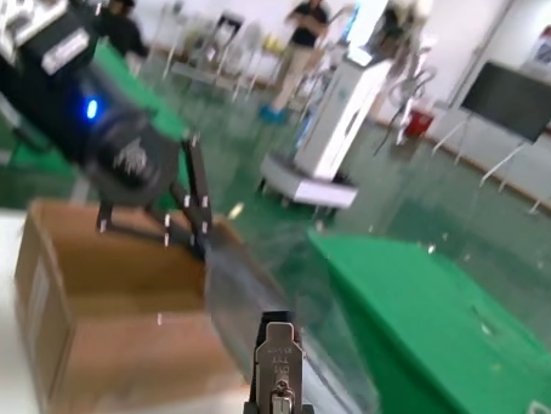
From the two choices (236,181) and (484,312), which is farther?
(236,181)

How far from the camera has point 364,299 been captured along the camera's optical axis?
1.164m

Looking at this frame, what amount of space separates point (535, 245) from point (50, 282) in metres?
5.974

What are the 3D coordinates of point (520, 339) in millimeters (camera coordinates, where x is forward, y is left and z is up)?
(1329, -682, -370)

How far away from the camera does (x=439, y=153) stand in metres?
8.013

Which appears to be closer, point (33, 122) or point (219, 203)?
point (33, 122)

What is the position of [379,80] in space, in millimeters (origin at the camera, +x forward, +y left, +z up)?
(3361, -706, 859)

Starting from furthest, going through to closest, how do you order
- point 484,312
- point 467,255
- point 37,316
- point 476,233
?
point 476,233 → point 467,255 → point 484,312 → point 37,316

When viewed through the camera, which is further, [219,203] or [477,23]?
[477,23]

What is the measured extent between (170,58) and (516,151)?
518.4cm

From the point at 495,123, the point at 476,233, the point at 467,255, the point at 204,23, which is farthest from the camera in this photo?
the point at 495,123

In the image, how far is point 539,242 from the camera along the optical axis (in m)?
5.745

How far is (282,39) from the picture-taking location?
22.604 feet

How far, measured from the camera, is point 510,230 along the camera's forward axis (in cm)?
568.7

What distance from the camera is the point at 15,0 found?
0.341 m

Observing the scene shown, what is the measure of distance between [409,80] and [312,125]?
0.724 meters

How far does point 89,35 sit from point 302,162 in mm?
3278

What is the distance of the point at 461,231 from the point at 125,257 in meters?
4.668

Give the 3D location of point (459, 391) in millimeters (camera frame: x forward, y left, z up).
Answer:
(971, -380, -381)

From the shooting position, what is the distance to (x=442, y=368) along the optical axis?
1026mm

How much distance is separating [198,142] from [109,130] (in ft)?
0.260

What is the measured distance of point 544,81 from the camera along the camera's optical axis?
6897 millimetres

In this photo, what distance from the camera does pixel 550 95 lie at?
22.335ft
